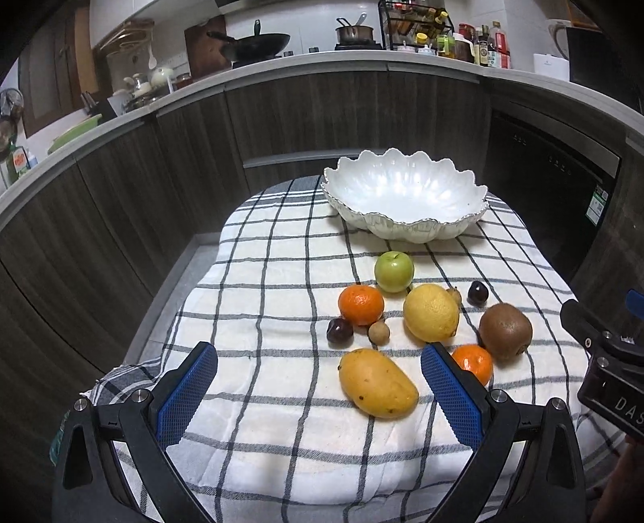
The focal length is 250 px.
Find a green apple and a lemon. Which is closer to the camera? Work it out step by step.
Green apple: pixel (393, 270), depth ≈ 26.7 cm
Lemon: pixel (430, 313), depth ≈ 20.8 cm
Depths: 20.8 < 26.7
Closer: lemon
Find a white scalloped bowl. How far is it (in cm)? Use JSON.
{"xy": [404, 197], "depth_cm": 44.3}
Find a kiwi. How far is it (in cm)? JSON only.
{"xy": [504, 330], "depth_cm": 18.3}
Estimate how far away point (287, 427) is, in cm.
18.8
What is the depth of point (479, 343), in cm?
22.2
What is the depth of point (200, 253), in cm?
121.2
